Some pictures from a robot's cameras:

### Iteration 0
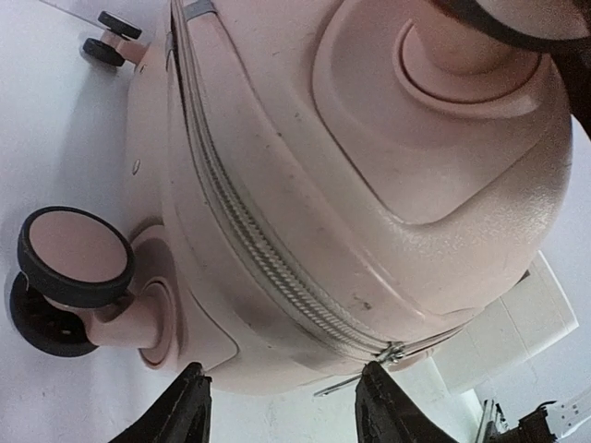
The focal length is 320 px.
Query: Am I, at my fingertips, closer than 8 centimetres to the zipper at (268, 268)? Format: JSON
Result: {"result": true}

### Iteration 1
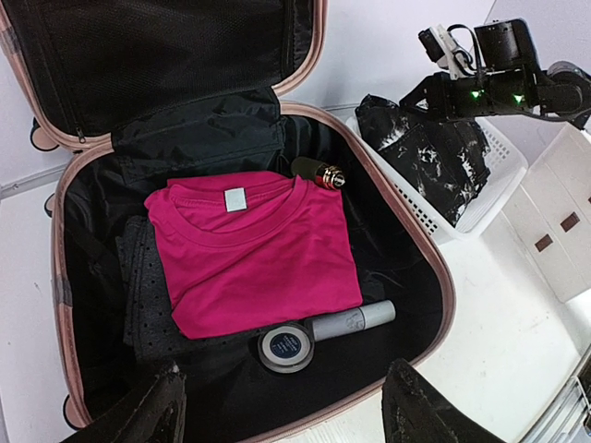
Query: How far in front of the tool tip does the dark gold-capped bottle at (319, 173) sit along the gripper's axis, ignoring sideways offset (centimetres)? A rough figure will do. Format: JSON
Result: {"result_cm": 36}
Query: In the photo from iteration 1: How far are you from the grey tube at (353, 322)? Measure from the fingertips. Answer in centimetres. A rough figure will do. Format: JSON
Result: {"result_cm": 30}

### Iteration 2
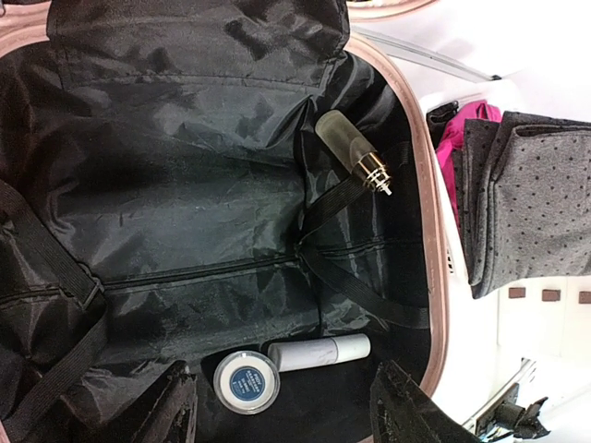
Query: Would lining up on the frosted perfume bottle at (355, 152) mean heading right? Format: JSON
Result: {"result": true}
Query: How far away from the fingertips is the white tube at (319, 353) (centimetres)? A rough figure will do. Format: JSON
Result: {"result_cm": 24}
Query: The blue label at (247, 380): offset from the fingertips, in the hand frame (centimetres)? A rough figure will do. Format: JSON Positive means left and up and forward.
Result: {"left_cm": 4, "up_cm": -17, "forward_cm": 12}

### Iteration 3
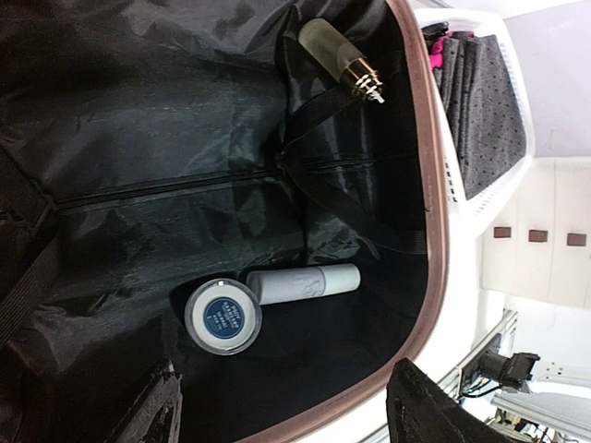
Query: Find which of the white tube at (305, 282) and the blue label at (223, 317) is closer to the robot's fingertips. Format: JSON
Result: {"result": "blue label"}

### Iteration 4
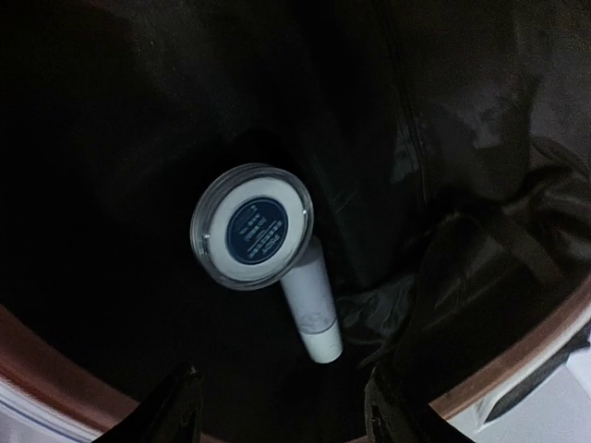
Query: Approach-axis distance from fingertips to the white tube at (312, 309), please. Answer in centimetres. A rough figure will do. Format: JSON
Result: {"result_cm": 10}
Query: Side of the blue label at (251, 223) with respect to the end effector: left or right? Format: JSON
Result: {"result": "left"}
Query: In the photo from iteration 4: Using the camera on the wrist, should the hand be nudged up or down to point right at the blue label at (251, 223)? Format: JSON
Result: {"result": "up"}
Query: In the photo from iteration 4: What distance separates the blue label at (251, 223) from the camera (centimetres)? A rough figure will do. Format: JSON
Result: {"result_cm": 15}
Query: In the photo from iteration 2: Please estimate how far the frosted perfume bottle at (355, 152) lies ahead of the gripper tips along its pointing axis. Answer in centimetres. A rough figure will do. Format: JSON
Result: {"result_cm": 24}
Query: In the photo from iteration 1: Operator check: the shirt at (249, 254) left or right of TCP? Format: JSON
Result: {"result": "left"}
